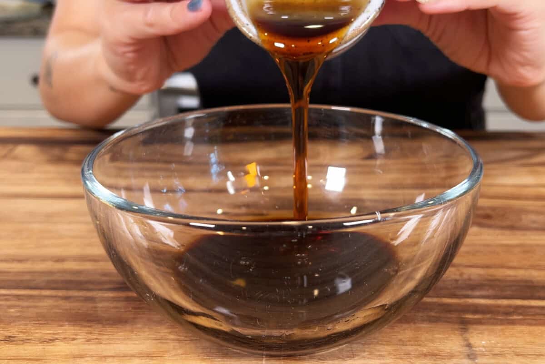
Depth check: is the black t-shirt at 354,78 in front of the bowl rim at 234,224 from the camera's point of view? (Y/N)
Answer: N
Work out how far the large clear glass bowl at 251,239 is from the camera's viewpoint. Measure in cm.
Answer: 40.9 cm or so.
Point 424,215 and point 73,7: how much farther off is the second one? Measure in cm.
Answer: Roughly 45.2 cm.
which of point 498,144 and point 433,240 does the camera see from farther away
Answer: The farther one is point 498,144.
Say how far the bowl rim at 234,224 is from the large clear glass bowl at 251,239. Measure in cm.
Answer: ~1.1 cm
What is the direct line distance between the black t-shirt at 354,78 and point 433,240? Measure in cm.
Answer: Estimated: 46.3 cm.
